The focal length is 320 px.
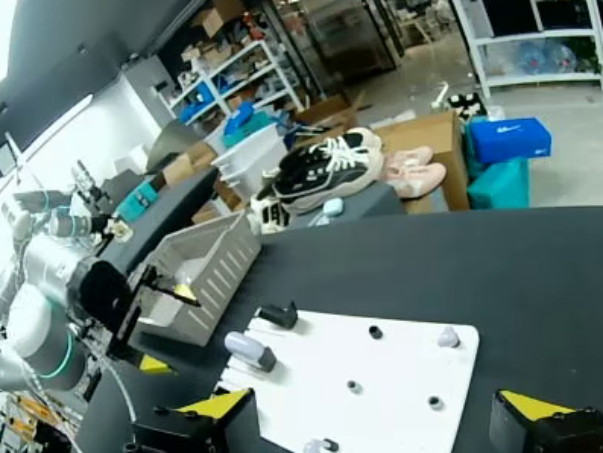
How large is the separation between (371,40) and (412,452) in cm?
541.4

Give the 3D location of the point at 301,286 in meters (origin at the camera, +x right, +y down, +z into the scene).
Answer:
(-0.001, 0.083, 0.444)

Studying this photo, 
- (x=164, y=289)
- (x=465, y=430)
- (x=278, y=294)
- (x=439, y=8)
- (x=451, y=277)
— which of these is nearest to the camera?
(x=465, y=430)

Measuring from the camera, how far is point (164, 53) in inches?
175.70

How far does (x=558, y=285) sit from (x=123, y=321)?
501 millimetres

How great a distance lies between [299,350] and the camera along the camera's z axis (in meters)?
0.342

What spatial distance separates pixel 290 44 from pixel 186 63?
2.255 m

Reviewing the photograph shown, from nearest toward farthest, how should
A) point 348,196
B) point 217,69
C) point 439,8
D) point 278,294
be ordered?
point 278,294, point 348,196, point 217,69, point 439,8

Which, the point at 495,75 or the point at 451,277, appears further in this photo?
the point at 495,75

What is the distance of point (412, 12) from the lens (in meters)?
4.374

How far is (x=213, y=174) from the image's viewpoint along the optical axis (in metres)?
1.605

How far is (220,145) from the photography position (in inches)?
111.12

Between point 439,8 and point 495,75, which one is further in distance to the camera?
point 439,8

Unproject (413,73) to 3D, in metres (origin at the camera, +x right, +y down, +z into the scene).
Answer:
(1.447, -2.233, 4.002)

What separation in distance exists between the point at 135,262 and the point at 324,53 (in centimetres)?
351.0

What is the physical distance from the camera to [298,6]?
3.278 m

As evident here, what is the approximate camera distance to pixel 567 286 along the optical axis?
0.220m

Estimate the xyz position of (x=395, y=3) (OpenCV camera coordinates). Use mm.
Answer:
(1299, -3909, 4389)

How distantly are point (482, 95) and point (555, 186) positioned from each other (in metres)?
1.683

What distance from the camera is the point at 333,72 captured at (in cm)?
392.5

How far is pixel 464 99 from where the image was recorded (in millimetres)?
1409

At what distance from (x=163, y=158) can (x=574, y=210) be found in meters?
4.201

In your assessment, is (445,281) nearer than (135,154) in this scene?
Yes
